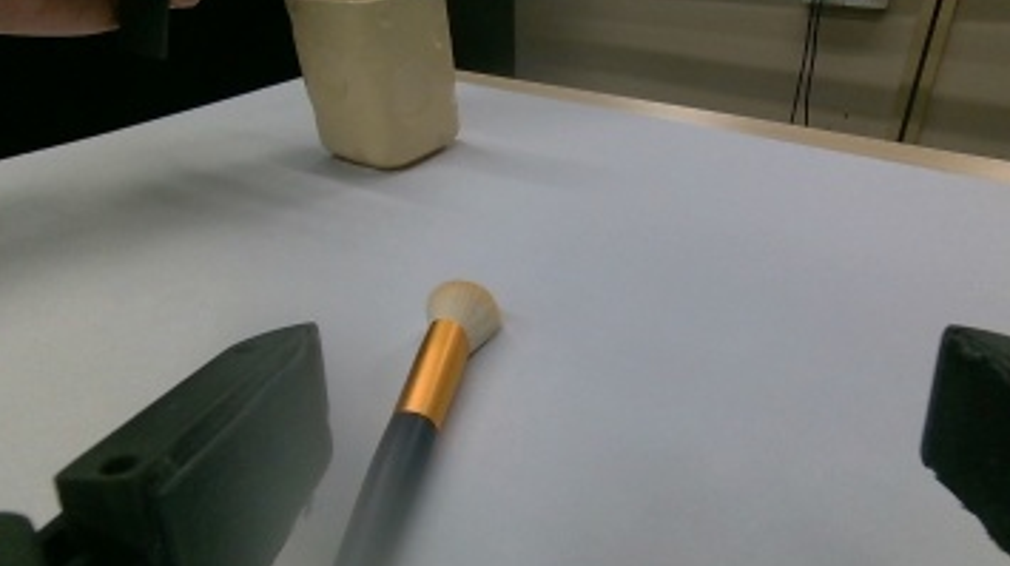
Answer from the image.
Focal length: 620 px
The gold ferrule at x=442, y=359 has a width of 1.8 centimeters.
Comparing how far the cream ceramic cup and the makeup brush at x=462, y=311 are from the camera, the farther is the cream ceramic cup.
